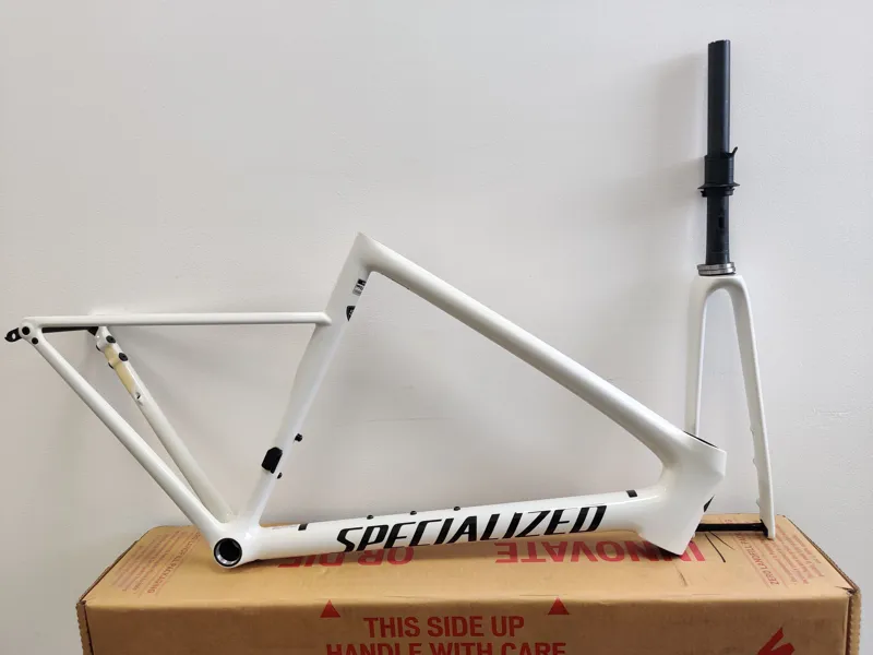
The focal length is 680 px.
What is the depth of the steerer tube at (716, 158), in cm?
89.9
